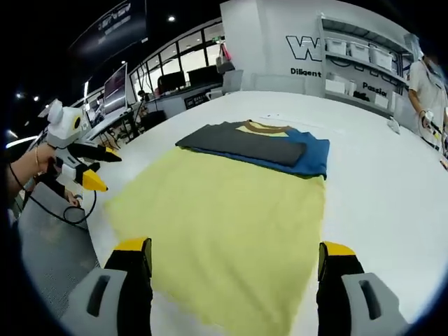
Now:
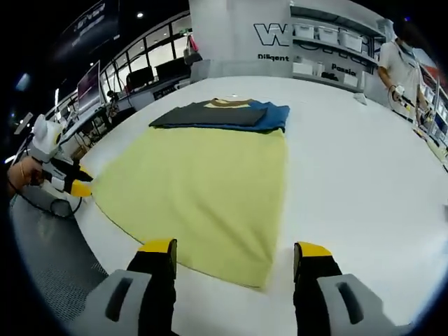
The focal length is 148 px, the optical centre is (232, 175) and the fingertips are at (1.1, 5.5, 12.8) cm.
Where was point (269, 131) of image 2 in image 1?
[309, 176]
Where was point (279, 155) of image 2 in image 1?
[317, 211]
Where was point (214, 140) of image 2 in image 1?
[245, 177]
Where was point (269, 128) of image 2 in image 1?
[310, 173]
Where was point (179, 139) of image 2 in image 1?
[206, 168]
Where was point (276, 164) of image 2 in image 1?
[312, 225]
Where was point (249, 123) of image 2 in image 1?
[287, 162]
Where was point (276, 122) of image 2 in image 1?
[317, 164]
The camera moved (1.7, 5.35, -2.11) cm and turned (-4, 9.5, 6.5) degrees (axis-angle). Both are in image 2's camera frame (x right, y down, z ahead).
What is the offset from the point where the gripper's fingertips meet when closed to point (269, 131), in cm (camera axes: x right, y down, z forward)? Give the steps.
Match in image 1: (309, 176)
Lens distortion: too large to triangulate
Depth by eye ≈ 25.8 cm
Right of the camera ≈ 6.9 cm
Down from the camera ≈ -8.1 cm
From the fingertips = (right, down, depth) − fingertips = (6.9, -8.1, 25.8) − (1.1, 5.5, 12.8) = (5.8, -13.6, 13.0) cm
Between the fingers? no
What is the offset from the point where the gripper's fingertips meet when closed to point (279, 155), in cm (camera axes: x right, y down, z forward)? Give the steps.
Match in image 1: (317, 211)
Lens distortion: too large to triangulate
Depth by eye ≈ 20.9 cm
Right of the camera ≈ 7.0 cm
Down from the camera ≈ -2.9 cm
From the fingertips = (right, down, depth) − fingertips = (7.0, -2.9, 20.9) − (1.1, 5.5, 12.8) = (5.9, -8.4, 8.1) cm
Between the fingers? no
